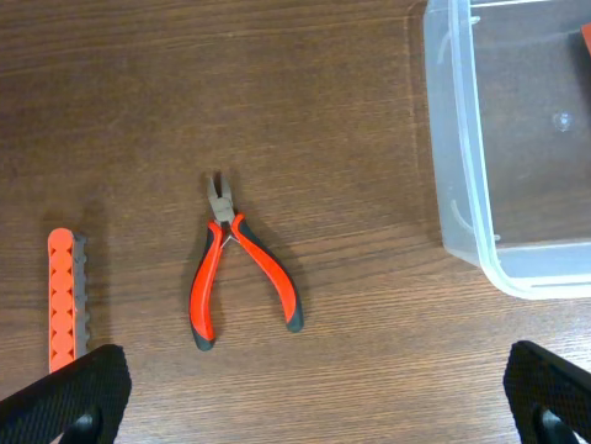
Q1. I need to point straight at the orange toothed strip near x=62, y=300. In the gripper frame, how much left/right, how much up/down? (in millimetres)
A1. It's 158 mm to the left and 78 mm down.

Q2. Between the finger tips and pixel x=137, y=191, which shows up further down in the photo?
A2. In the photo, the finger tips appear further down.

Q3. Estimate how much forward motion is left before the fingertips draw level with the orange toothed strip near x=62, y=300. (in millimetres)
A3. 127 mm.

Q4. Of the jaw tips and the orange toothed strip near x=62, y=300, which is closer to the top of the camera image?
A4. The orange toothed strip near x=62, y=300 is closer to the top edge than the jaw tips.

